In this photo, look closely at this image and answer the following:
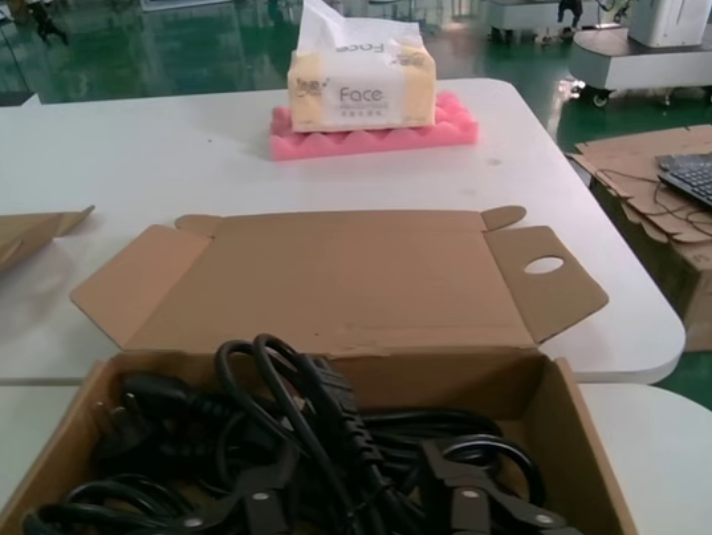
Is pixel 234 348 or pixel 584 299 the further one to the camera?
pixel 584 299

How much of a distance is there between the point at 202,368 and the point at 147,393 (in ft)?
0.104

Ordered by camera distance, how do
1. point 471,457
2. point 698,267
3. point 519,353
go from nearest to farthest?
point 471,457
point 519,353
point 698,267

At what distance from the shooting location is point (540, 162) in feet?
1.751

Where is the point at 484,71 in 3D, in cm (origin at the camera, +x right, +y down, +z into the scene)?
(68.2, -104.3, 277.3)

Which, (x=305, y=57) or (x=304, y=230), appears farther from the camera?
(x=305, y=57)

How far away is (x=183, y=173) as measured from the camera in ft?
1.884

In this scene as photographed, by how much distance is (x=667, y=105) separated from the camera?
2184 millimetres

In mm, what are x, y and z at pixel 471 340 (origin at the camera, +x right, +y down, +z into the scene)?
(61, 39, 279)

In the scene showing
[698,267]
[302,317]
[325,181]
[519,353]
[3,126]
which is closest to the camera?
[519,353]

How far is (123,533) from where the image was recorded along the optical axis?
0.193m

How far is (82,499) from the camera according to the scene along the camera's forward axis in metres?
0.215

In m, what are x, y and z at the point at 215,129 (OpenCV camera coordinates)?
(-0.183, -0.179, 0.671)

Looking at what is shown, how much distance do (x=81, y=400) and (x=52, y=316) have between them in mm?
165

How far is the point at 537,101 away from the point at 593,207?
6.900 feet

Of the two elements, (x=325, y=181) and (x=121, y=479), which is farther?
(x=325, y=181)

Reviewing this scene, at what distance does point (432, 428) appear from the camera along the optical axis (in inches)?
10.75

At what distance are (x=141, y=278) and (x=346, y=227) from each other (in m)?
0.167

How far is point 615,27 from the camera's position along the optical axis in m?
2.444

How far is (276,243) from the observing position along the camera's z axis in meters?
0.415

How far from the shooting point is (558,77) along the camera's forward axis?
2588 mm

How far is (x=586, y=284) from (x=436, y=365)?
102 mm

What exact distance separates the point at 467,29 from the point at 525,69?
100.4cm
